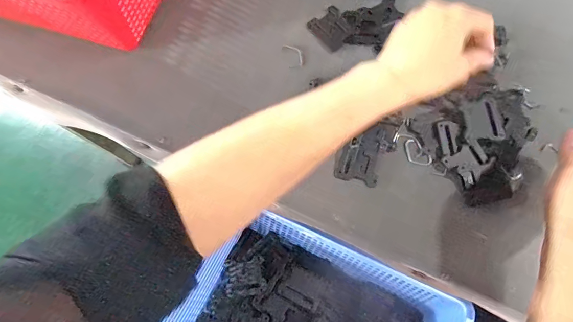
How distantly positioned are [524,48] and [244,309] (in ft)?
1.552

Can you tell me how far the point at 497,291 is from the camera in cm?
33.5

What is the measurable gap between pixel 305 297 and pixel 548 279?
0.265 m

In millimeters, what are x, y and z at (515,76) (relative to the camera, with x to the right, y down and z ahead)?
(268, -98, 405)

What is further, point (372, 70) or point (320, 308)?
point (320, 308)

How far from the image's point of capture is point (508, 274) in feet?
1.127

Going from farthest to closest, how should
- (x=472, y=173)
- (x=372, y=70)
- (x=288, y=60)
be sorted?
(x=288, y=60) → (x=472, y=173) → (x=372, y=70)

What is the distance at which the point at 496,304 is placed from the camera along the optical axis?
33.0 cm

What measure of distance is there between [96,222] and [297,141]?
133 mm

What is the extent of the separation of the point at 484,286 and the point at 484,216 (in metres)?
0.067

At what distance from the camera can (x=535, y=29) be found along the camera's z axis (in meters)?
0.440

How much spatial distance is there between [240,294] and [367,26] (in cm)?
35.9

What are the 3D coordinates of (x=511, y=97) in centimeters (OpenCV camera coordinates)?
(24.8, -7.0, 38.2)

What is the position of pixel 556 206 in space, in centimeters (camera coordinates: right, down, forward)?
(21.5, 3.6, 27.6)

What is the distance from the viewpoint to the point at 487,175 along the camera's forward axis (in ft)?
1.189

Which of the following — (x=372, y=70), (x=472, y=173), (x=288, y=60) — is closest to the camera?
(x=372, y=70)

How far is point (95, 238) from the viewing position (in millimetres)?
215

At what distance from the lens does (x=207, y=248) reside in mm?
269

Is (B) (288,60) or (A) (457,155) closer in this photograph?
(A) (457,155)

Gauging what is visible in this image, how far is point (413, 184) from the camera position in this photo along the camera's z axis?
1.234 ft

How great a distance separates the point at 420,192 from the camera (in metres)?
0.374

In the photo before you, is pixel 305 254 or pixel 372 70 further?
pixel 305 254

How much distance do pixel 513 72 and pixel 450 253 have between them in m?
0.227
